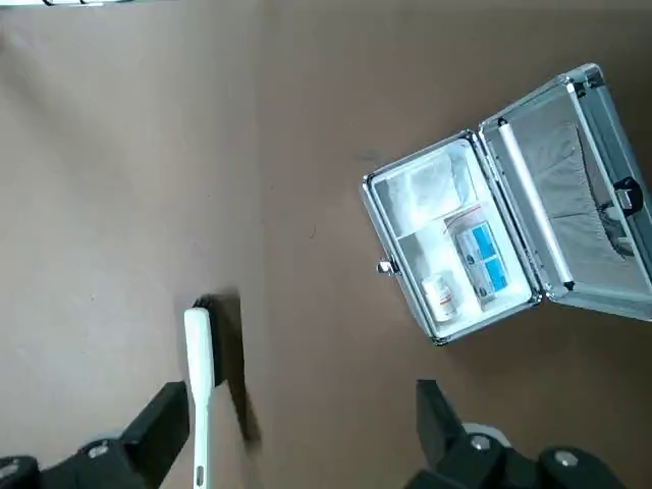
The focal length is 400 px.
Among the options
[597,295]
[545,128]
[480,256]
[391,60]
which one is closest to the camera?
[545,128]

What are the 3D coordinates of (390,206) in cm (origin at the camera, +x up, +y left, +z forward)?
(5.3, -8.5, 52.8)

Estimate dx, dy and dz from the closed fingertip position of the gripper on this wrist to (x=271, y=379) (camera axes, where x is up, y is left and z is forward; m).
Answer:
(-0.167, 0.084, 0.498)

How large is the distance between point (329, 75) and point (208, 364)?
486 millimetres

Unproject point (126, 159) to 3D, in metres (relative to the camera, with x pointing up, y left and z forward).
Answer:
(0.141, 0.325, 0.636)

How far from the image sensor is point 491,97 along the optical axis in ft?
2.02

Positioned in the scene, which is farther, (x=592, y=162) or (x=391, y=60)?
(x=391, y=60)

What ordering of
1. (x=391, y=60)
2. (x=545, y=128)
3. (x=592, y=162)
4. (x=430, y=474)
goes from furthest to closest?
(x=391, y=60) > (x=545, y=128) > (x=592, y=162) > (x=430, y=474)

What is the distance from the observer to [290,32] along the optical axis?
61.7 centimetres

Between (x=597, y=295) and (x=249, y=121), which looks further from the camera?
(x=249, y=121)

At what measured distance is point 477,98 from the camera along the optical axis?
617 mm

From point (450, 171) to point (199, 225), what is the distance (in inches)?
15.57

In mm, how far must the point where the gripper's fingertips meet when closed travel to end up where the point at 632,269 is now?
394

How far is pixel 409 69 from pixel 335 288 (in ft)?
1.20

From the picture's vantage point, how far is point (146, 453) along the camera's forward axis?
10.9 cm

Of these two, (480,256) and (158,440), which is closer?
(158,440)

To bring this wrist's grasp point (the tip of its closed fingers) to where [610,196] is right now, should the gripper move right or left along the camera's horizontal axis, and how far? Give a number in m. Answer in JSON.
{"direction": "right", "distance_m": 0.279}

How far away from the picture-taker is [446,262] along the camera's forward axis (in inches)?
21.46

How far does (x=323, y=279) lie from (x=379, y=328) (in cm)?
12.2

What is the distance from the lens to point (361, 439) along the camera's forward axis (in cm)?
65.7

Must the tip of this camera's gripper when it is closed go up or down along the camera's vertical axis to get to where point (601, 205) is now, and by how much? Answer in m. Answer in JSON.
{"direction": "up", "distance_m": 0.096}

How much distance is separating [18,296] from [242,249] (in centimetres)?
38.8

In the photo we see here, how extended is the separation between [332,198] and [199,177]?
218 millimetres

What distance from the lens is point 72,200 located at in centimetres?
64.2

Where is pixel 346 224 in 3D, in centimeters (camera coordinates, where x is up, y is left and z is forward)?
(3.5, -3.1, 63.4)

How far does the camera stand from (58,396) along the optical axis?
0.67 m

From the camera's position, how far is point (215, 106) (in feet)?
2.06
